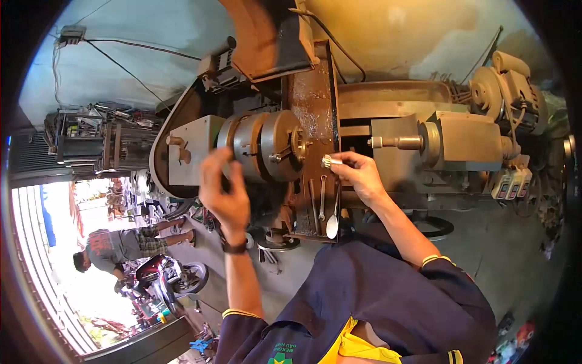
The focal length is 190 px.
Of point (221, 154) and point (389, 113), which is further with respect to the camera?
point (389, 113)

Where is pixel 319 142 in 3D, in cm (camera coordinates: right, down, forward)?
(7.9, -12.3, 54.8)

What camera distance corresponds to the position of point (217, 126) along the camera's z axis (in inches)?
15.02

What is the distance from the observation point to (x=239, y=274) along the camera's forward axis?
32.2 cm

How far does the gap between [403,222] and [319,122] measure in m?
0.38

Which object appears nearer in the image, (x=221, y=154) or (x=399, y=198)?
(x=221, y=154)

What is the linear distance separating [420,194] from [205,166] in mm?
529

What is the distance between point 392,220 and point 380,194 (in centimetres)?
5.8

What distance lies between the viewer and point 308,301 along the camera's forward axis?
1.131ft

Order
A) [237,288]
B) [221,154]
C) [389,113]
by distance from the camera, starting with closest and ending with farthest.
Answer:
[221,154]
[237,288]
[389,113]

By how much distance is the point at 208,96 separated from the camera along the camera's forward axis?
0.63 m

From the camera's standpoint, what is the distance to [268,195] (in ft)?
2.04

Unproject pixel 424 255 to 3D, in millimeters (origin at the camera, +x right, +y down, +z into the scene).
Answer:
(272, 148, 294)

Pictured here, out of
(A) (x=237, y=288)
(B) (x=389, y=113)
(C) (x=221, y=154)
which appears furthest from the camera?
(B) (x=389, y=113)

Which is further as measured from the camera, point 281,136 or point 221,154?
point 281,136

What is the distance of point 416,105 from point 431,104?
1.95 inches

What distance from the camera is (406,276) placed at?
0.26 meters

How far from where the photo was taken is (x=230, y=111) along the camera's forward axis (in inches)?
26.92

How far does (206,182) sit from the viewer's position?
0.832 feet

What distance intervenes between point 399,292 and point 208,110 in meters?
0.82

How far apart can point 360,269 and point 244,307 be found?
0.26 m

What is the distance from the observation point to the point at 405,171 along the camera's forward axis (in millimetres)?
446

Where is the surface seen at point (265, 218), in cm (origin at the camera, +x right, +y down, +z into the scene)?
(-9.5, 12.1, 63.5)
